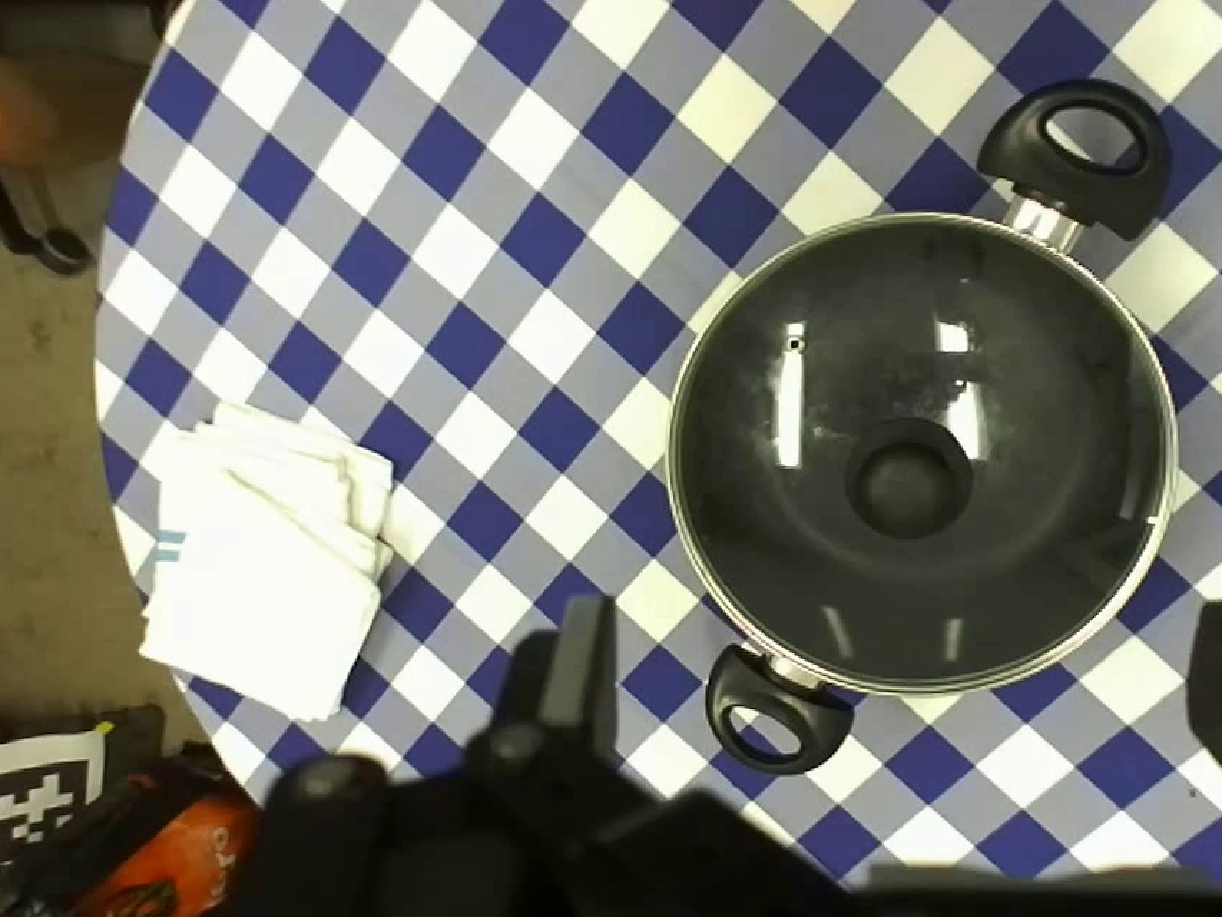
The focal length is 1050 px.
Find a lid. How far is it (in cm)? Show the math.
Position in the image: (920, 431)
Endpoints: (669, 452), (1174, 452)
Span in pixels = 1174 - 669 = 505 px
True span ~ 24.9 cm
Depth = focal length * true span / span in pixels = 1050 * 24.9 / 505 = 51.8 cm
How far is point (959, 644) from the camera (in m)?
0.59
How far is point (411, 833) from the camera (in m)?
0.11
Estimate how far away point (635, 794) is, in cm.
10.6
